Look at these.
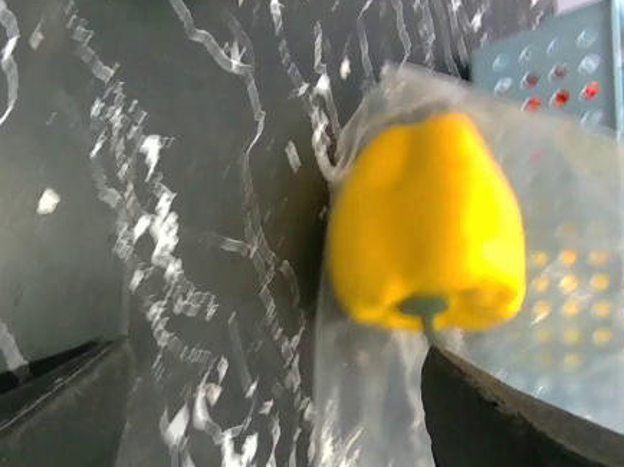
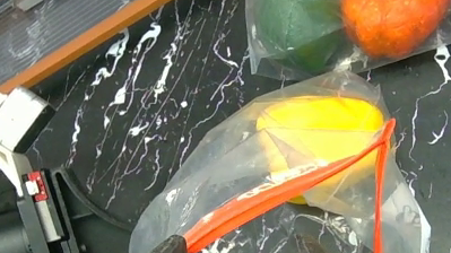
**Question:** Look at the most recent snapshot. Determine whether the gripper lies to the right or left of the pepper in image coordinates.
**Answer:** Left

